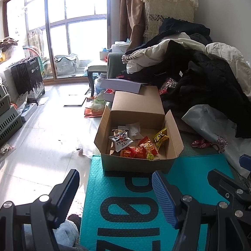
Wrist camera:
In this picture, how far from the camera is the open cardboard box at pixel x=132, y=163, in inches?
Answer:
Roughly 15.5 in
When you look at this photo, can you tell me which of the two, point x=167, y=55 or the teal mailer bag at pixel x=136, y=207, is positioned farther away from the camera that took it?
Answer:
Point x=167, y=55
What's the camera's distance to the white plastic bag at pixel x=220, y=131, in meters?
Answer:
Roughly 0.517 m
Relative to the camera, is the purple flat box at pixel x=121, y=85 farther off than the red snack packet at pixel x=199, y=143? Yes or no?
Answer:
Yes
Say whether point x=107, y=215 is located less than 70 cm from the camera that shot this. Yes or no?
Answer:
Yes
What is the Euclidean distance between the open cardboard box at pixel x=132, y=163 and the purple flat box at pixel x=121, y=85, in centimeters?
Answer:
Roughly 43.8 cm
